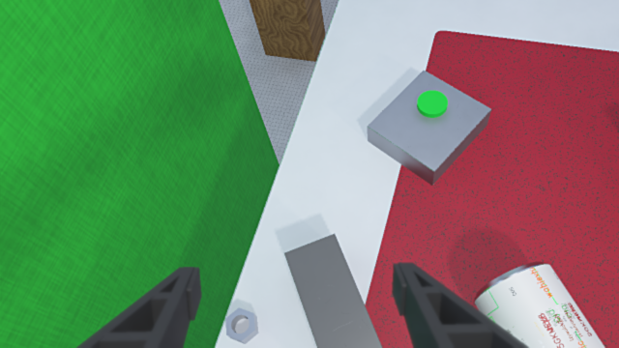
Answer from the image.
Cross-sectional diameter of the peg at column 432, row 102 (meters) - 0.030 m
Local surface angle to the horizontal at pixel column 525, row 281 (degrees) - 2 deg
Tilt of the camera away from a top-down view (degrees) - 30 deg
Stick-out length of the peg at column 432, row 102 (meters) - 0.006 m
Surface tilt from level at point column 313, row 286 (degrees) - 0 deg
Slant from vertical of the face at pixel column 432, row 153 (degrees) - 90 deg
